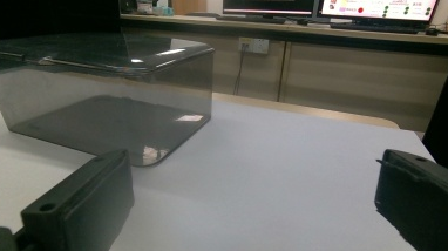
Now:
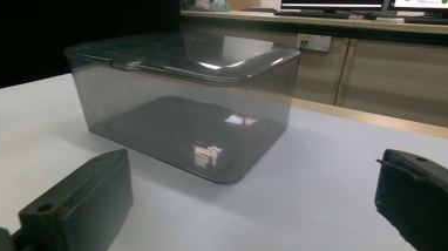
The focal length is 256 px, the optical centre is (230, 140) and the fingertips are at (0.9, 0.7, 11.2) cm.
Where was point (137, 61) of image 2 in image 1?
[49, 56]
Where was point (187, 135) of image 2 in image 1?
[111, 128]
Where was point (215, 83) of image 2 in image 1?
[123, 74]
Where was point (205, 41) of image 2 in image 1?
[136, 41]
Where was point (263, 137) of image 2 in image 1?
[182, 126]
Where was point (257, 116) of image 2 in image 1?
[172, 106]
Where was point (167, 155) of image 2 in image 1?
[93, 148]
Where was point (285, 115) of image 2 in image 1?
[208, 106]
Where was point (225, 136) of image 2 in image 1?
[142, 124]
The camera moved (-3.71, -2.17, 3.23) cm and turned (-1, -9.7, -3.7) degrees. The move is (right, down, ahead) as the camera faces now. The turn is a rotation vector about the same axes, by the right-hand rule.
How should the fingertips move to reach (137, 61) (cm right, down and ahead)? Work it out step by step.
Same point in image 1: (49, 56)
Lens distortion: small, but the shift is too small to rely on once the turn is undone
Depth by eye ≈ 23.0 cm
Right of the camera = (x - centre x) * depth / focal length = (137 - 230) * 23.0 / 256 = -8.4 cm
Down from the camera = (y - centre y) * depth / focal length = (61 - 140) * 23.0 / 256 = -7.1 cm
Offset = (right, down, depth) - fingertips = (-8.4, -7.1, 23.0) - (0.9, 0.7, 11.2) = (-9.3, -7.8, 11.8) cm
Between the fingers? no
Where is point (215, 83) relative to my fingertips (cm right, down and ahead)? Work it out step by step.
Same point in image 1: (123, 74)
Lens distortion: small
Corrected for the turn = (123, 74) rotated by (1, 9.7, 3.7) degrees = (175, 68)
Parallax in x = 175 - 215 = -40 px
Pixels from centre = 175 - 230 = -55 px
Depth = (focal length * move right - pixels from centre * move ahead) / parallax = (256 * (-3.71) - (-55) * 3.23) / (-40) = (-949.76 - (-177.65)) / (-40) = -772.11 / (-40) = 19.3 cm
Right of the camera = (x - centre x) * depth / focal length = (215 - 230) * 19.3 / 256 = -1.1 cm
Down from the camera = (y - centre y) * depth / focal length = (83 - 140) * 19.3 / 256 = -4.3 cm
Offset = (right, down, depth) - fingertips = (-1.1, -4.3, 19.3) - (0.9, 0.7, 11.2) = (-2.0, -5.0, 8.1) cm
Between the fingers? no
